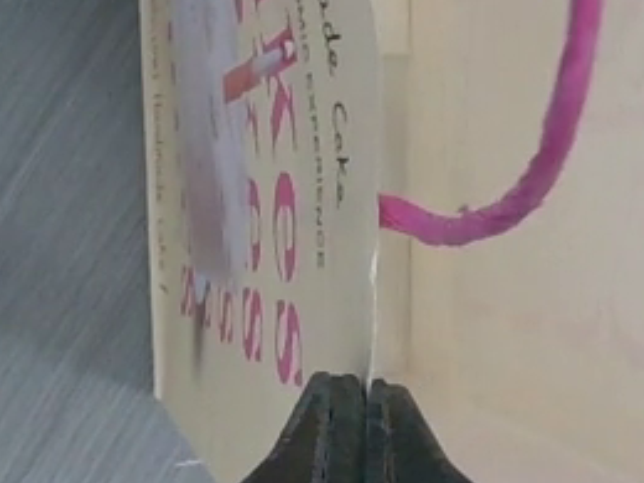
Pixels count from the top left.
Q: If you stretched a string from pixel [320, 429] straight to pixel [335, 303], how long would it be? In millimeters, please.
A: That's roughly 42 millimeters.
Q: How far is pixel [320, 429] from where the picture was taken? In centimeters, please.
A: 11.6 centimeters, roughly.
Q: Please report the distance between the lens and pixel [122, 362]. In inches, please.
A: 15.7 inches or so.
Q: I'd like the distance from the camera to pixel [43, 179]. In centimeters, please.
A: It's about 38.8 centimeters away.
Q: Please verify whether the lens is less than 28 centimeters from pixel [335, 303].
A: Yes.
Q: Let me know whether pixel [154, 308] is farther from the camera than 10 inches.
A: Yes.
